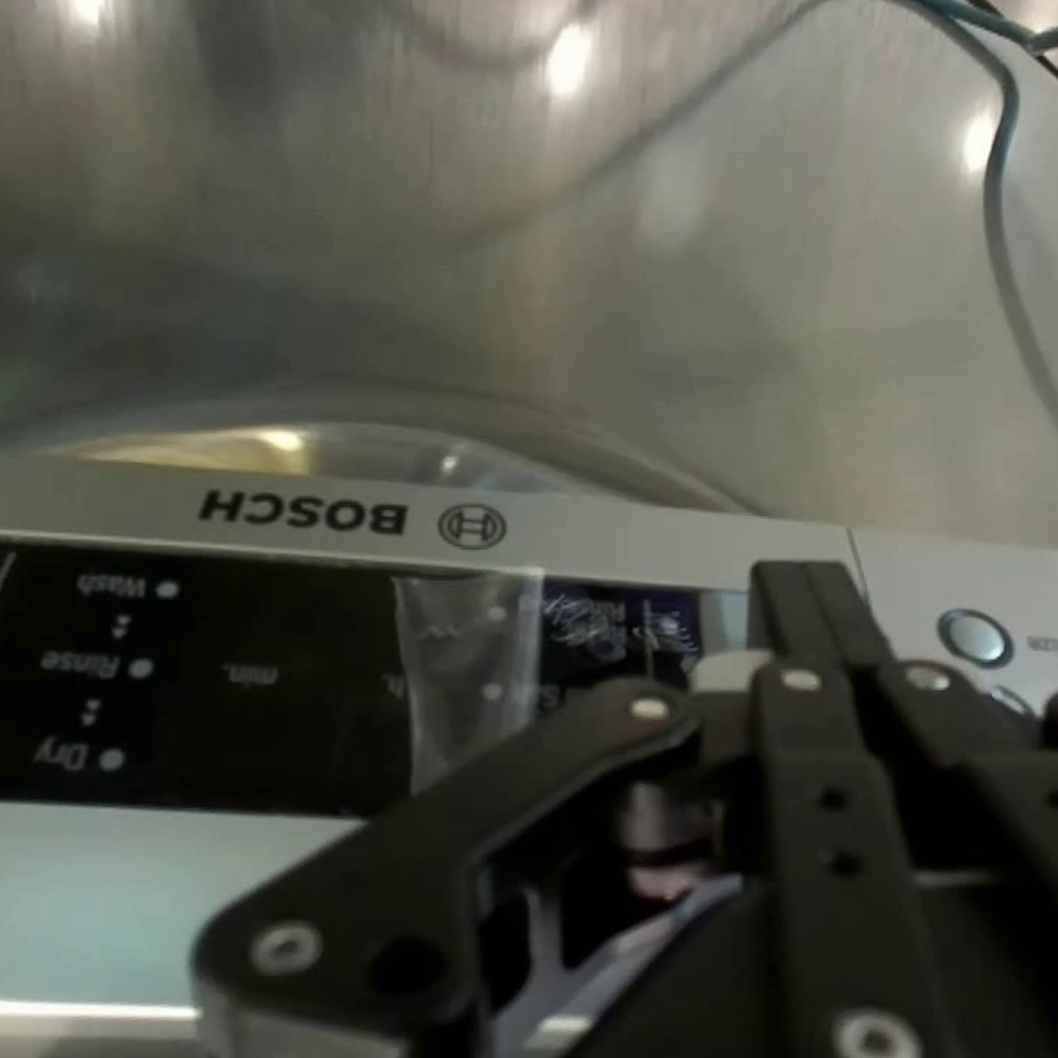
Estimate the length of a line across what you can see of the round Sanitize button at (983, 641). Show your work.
Real span ≈ 1.3 cm
Edges: (938, 619), (1011, 655)
Span in the image = √((1011 − 938)² + (655 − 619)²) = 81 px
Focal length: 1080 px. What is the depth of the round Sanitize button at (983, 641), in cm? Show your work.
Depth = focal length × real span ÷ span in the image = 1080 × 1.3 ÷ 81 = 17.3 cm
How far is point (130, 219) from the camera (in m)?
0.303
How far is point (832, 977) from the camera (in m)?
0.073
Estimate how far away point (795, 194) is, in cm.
38.5
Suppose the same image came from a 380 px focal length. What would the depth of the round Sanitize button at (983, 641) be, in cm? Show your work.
Depth = focal length × real span ÷ span in the image = 380 × 1.3 ÷ 81 = 6.1 cm
